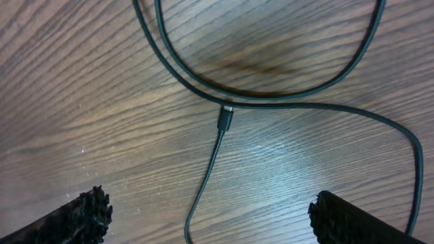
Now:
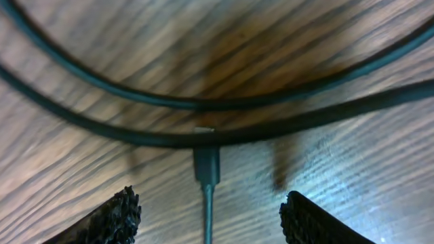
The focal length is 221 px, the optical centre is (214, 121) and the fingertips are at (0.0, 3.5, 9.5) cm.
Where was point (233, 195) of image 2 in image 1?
[231, 140]
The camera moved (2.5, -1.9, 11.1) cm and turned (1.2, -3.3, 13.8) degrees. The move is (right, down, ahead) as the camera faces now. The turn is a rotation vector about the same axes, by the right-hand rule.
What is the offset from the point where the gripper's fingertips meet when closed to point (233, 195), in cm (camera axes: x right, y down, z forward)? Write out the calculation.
Match in image 1: (231, 140)
Lens distortion: small
Without the rotation = (231, 140) rotated by (-1.2, 3.3, -13.8) degrees = (248, 139)
Parallax in y = 139 - 195 = -56 px
Pixels from centre = 139 - 121 = 18 px
Depth = (focal length * move down - pixels from centre * move ahead) / parallax = (221 * (-1.9) - 18 * 11.1) / (-56) = (-419.9 - 199.8) / (-56) = -619.7 / (-56) = 11.1 cm
Right of the camera = (x - centre x) * depth / focal length = (233 - 214) * 11.1 / 221 = 1.0 cm
Down from the camera = (y - centre y) * depth / focal length = (195 - 121) * 11.1 / 221 = 3.7 cm
From the fingertips = (right, down, depth) - fingertips = (1.0, 3.7, 11.1) - (0.0, 3.5, 9.5) = (1.0, 0.2, 1.6) cm
Between the fingers? maybe
